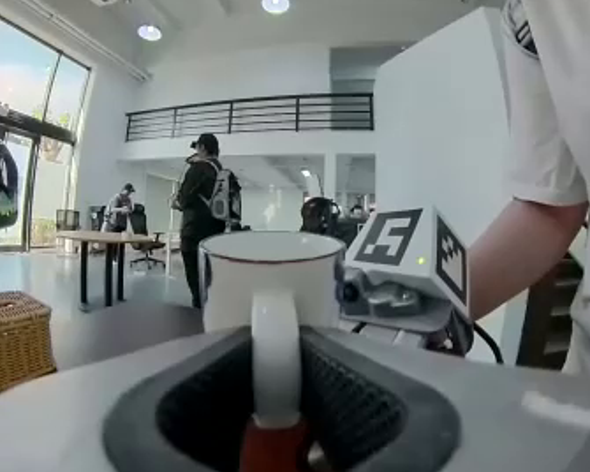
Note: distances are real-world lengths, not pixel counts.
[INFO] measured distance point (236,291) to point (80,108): 23 feet
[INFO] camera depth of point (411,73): 7 feet
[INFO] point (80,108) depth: 14 feet
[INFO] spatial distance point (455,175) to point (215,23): 21 feet
